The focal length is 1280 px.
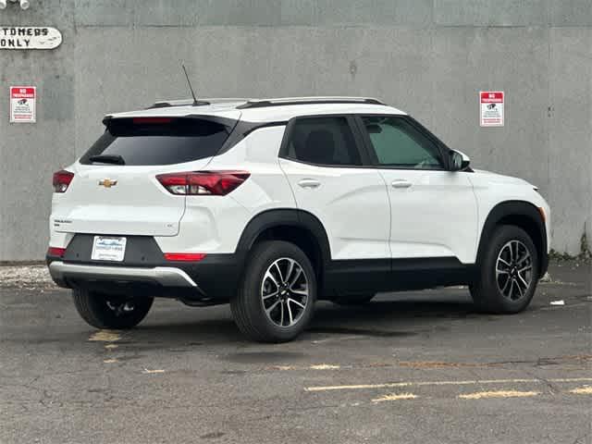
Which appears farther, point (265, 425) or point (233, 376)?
point (233, 376)

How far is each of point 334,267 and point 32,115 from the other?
774cm

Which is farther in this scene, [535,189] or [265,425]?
[535,189]

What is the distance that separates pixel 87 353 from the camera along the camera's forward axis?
9047mm

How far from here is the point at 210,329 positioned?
10.4 meters

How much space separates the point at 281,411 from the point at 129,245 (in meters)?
2.59

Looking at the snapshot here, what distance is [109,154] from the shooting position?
948cm

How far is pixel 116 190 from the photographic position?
918 centimetres

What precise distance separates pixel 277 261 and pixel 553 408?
288 cm

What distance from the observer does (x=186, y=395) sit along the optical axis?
7340 mm

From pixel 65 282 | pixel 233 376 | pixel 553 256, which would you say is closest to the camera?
pixel 233 376

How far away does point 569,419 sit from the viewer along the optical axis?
659 centimetres

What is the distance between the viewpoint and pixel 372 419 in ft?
21.7

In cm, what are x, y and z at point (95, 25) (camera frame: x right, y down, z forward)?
(-256, -251, 1630)

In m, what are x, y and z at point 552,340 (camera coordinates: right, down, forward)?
(1.90, 0.88, 9.42)

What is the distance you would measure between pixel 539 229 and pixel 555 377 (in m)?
3.69

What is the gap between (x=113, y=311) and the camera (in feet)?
33.9

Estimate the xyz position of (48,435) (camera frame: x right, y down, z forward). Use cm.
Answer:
(-122, 106, 632)

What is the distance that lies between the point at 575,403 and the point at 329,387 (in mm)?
1437

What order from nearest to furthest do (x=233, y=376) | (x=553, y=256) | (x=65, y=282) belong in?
1. (x=233, y=376)
2. (x=65, y=282)
3. (x=553, y=256)

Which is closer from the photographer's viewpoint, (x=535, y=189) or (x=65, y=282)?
(x=65, y=282)

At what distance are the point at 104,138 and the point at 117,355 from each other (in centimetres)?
180

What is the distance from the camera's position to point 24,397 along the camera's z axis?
736 centimetres
